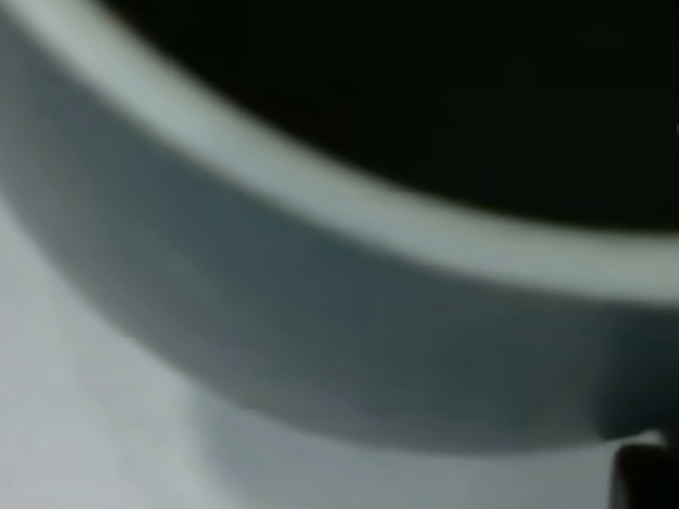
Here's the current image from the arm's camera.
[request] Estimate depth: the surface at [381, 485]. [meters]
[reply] 0.157 meters
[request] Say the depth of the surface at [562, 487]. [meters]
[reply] 0.158 meters
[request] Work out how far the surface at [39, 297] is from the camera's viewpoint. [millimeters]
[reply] 156 millimeters
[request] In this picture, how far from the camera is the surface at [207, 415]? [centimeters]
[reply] 15.6 centimeters
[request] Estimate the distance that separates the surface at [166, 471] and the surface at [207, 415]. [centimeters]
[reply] 0.7 centimeters
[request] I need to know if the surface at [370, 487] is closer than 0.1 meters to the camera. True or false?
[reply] false
